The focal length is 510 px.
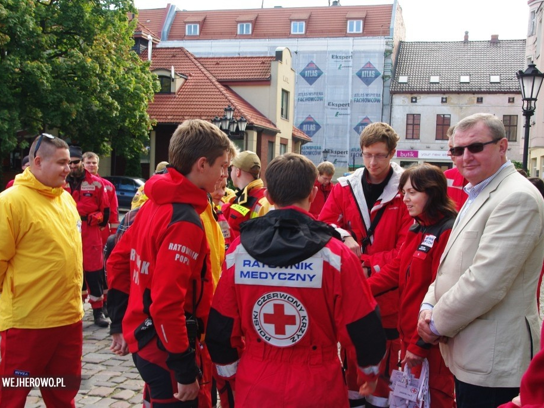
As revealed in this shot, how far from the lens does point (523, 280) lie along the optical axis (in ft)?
8.42

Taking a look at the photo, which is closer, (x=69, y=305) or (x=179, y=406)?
(x=179, y=406)

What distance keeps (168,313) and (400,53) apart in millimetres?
46229

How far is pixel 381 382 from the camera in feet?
12.1

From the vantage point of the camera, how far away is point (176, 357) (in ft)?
8.10

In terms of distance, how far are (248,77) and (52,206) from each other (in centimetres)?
2640

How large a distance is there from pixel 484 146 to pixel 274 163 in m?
1.20

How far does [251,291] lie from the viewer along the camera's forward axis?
237cm

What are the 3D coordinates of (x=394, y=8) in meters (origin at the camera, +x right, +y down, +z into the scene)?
(10.43, -16.60, 43.45)

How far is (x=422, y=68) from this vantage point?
4385cm

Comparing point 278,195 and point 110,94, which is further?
point 110,94

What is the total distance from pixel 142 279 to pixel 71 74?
2116cm

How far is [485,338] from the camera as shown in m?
2.56

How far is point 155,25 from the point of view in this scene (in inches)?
1902

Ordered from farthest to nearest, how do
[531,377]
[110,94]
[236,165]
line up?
[110,94]
[236,165]
[531,377]

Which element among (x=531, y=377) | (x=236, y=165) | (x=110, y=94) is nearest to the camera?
(x=531, y=377)

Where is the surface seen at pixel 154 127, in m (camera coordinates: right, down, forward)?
(-6.40, -4.14, 27.94)

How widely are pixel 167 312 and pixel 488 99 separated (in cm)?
4409

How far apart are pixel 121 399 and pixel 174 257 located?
254cm

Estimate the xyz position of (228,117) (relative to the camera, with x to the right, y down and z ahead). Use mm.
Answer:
(-1442, -2868, 17054)

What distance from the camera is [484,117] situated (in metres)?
2.89

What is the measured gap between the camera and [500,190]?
8.67 feet

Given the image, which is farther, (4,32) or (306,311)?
(4,32)
